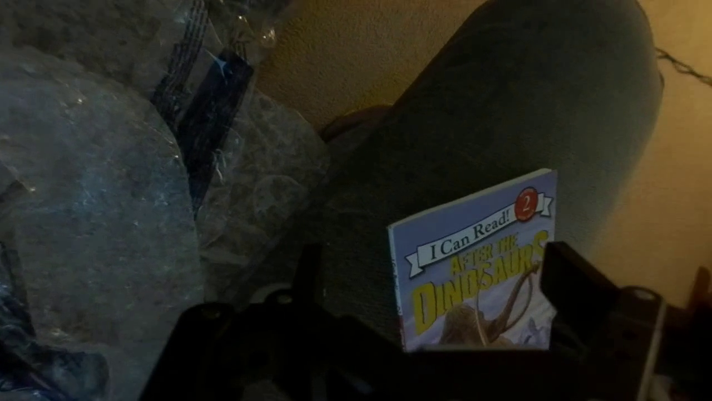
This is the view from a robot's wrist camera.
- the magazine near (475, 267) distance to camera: 282 mm
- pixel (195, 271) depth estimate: 326 mm
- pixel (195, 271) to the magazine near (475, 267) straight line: 216 mm
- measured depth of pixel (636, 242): 1824 mm
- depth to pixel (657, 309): 110 mm
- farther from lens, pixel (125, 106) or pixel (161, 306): Pixel (161, 306)
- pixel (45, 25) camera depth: 266 mm
